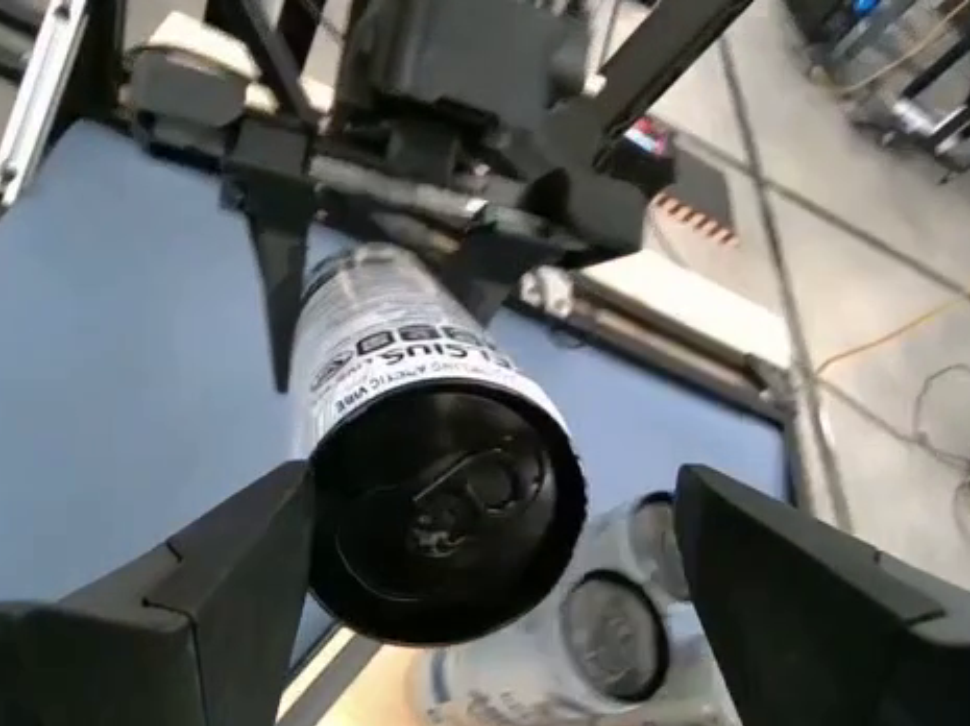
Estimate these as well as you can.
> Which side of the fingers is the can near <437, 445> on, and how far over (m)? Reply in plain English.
The lateral offset of the can near <437, 445> from the gripper fingertips is 0.012 m to the left.
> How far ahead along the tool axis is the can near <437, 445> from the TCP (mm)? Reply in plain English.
In the pointing direction, the distance still to close between the jaws and the can near <437, 445> is 12 mm.
